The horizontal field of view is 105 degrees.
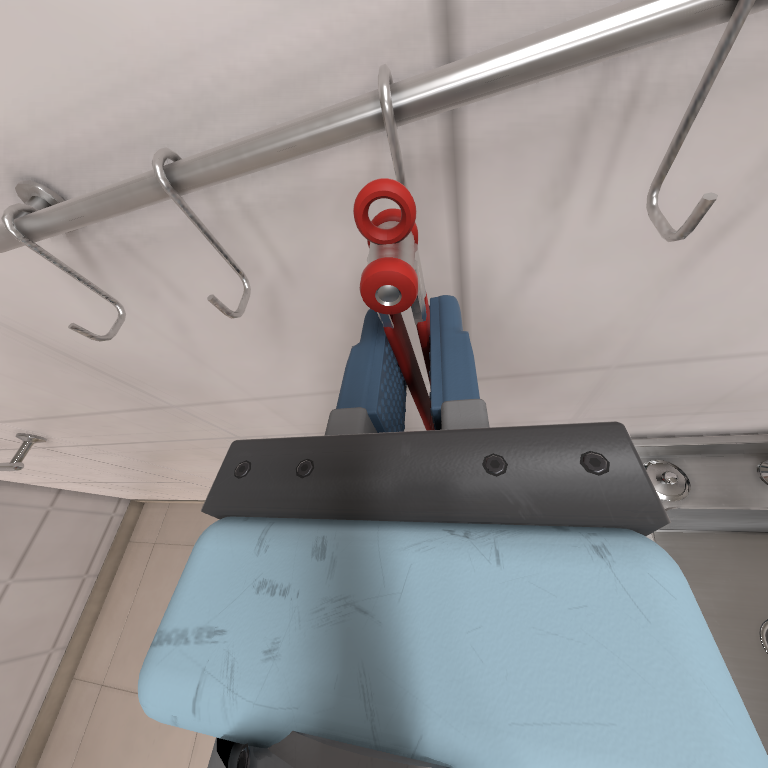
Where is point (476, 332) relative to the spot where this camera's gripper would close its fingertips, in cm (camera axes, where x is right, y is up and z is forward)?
(7.2, 2.7, 14.5)

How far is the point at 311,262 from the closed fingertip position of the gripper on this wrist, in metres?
0.13

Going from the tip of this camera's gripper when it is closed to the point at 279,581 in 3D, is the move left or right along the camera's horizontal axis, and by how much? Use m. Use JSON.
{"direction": "left", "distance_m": 0.035}

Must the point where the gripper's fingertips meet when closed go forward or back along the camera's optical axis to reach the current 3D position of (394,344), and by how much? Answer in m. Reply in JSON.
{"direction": "back", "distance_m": 0.024}

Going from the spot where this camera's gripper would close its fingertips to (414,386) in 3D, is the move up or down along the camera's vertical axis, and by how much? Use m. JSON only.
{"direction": "down", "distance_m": 0.022}

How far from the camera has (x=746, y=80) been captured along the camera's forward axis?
12.3 centimetres

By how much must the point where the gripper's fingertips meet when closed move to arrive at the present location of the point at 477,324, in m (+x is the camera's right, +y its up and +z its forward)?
(0.070, 0.033, 0.135)

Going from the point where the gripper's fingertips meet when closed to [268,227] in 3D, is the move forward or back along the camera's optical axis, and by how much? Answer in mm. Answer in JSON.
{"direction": "forward", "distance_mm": 62}

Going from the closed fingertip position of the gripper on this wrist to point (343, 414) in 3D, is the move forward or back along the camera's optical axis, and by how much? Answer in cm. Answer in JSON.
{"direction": "back", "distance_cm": 4.4}

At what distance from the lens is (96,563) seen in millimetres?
1601

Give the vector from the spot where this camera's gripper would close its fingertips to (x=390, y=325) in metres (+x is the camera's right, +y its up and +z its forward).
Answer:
(-0.013, -0.002, -0.031)

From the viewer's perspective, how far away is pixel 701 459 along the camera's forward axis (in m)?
0.50

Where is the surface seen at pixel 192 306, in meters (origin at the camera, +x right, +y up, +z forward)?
(-0.170, 0.069, 0.260)

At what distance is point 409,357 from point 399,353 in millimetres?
12

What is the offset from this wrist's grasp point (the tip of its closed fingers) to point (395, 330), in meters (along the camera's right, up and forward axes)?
(-0.011, -0.003, -0.027)

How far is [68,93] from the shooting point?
137mm

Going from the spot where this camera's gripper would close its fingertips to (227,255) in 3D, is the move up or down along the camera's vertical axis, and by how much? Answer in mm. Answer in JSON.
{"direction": "up", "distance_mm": 48}

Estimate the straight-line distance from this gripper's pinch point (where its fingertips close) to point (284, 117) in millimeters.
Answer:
125

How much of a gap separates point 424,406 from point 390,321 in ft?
0.21
